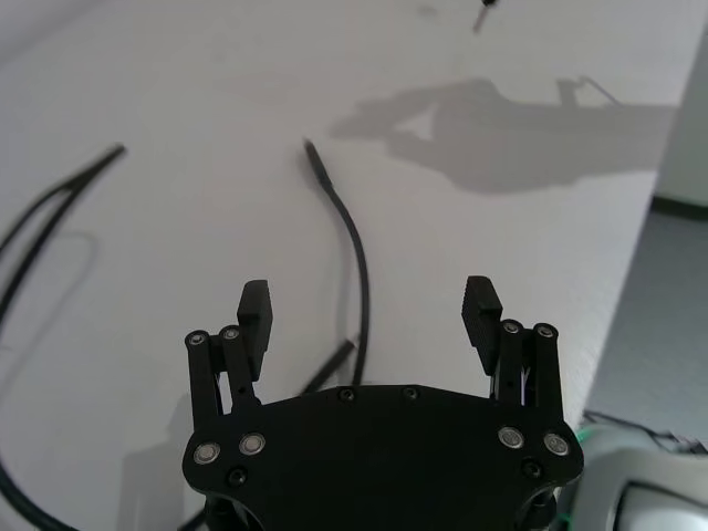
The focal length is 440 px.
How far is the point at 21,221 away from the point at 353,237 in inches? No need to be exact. ~8in
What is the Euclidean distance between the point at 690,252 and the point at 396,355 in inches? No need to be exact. ~52in
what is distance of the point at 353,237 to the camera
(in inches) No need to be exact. ~10in
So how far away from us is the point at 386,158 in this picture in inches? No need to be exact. ~11in
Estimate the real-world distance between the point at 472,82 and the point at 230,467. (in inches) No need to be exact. ~12in
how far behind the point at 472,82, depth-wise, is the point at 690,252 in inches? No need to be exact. ~34in
